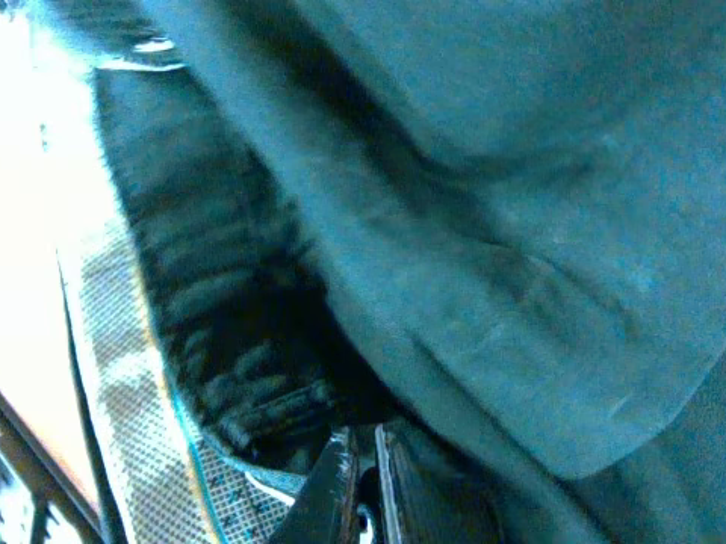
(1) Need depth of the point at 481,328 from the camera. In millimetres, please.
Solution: About 141 millimetres.
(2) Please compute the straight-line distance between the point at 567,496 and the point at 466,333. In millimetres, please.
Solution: About 57 millimetres apart.
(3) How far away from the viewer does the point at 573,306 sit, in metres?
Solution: About 0.14 metres.
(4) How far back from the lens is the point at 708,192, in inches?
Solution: Estimated at 5 inches.
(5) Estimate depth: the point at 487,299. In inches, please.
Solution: The camera is 6 inches from the point at 487,299.
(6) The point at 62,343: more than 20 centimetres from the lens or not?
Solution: yes
